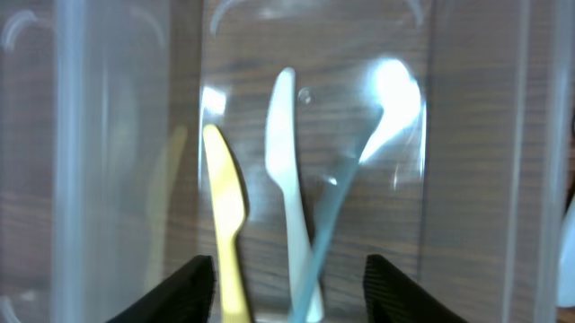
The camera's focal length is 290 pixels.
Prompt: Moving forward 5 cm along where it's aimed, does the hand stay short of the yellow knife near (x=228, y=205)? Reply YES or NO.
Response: YES

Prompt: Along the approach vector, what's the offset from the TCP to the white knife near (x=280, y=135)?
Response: 12.1 cm

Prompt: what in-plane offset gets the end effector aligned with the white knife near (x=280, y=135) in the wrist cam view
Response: left by 0.4 cm and up by 0.2 cm

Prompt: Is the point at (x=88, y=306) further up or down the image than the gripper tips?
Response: down

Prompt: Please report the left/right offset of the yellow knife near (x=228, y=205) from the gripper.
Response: left by 4.1 cm

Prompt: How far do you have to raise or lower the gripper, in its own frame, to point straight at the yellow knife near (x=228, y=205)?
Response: down by 4.6 cm

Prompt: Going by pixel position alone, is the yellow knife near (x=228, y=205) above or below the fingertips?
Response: above

